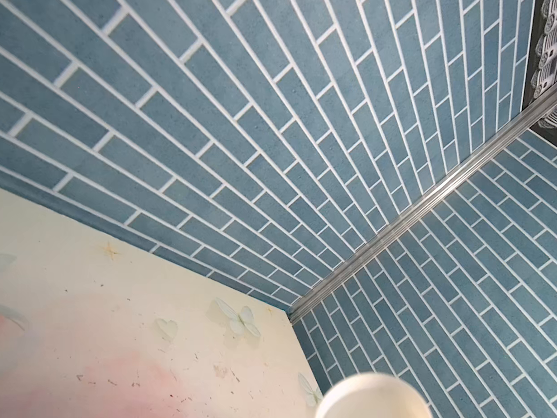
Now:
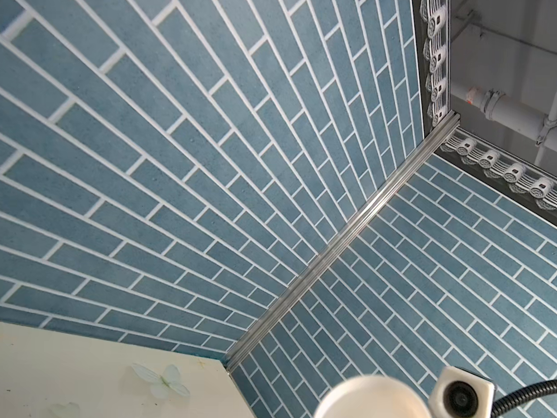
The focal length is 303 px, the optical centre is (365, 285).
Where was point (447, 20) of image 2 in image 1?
out of view
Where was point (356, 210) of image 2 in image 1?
[434, 182]
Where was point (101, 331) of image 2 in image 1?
[195, 265]
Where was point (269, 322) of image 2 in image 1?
[333, 284]
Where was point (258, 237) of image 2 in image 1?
[336, 198]
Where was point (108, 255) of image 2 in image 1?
[209, 195]
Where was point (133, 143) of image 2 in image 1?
[244, 88]
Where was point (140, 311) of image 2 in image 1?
[227, 252]
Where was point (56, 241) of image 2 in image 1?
[171, 176]
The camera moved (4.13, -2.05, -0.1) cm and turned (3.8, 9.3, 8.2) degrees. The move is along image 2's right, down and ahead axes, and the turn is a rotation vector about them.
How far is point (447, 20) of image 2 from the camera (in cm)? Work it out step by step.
Match in image 1: out of view, so can't triangulate
Depth by eye ≈ 66.4 cm
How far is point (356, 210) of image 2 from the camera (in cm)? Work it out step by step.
Match in image 1: (434, 182)
Lens distortion: small, but non-square pixels can throw off triangulation
Depth by eye ≈ 85.7 cm
